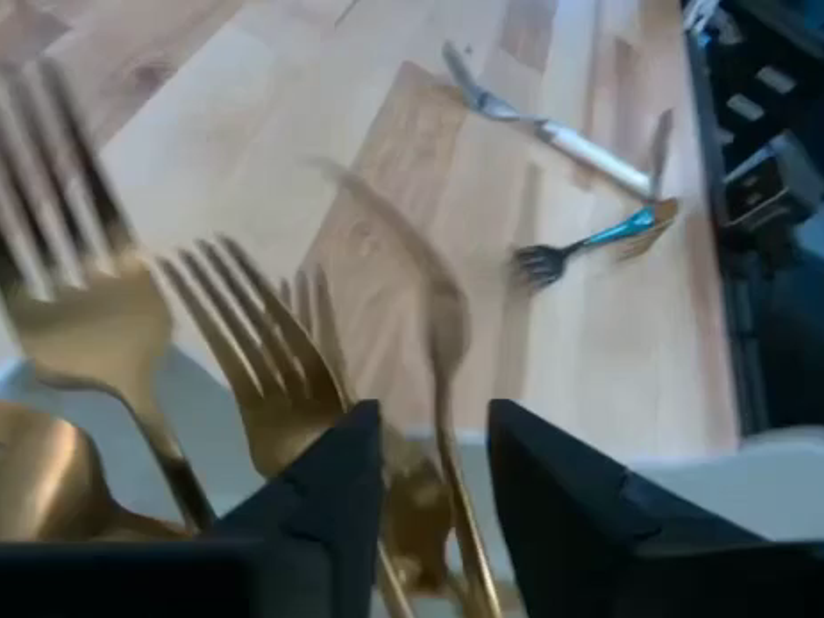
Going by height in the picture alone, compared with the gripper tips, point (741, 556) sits lower.
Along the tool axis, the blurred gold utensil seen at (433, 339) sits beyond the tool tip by 5 inches.
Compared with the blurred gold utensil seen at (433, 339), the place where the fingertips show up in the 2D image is lower.
